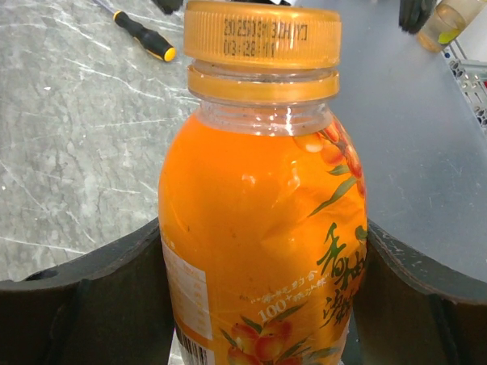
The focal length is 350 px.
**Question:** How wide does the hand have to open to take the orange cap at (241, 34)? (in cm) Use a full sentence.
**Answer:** A gripper closing on the orange cap at (241, 34) needs an opening of about 1.3 centimeters.

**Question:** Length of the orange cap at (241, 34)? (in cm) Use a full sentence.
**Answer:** Along its longest axis, the orange cap at (241, 34) measures 3.7 centimeters.

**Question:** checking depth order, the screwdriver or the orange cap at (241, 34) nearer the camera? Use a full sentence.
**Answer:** Between the screwdriver and the orange cap at (241, 34), the one more in the foreground is the orange cap.

